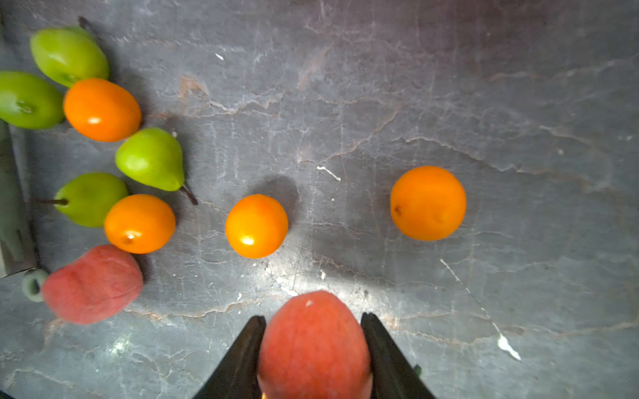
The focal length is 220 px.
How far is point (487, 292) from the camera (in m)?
0.123
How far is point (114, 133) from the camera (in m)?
0.128
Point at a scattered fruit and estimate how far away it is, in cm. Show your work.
Location: (256, 220)
Opposite edges: (235, 249), (278, 203)
Span in pixels = sqrt((278 - 235)^2 + (249 - 203)^2) = 63 px
Actual span ≈ 3.2 cm
Depth = focal length * actual span / span in pixels = 220 * 3.2 / 63 = 11.2 cm
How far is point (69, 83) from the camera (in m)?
0.131
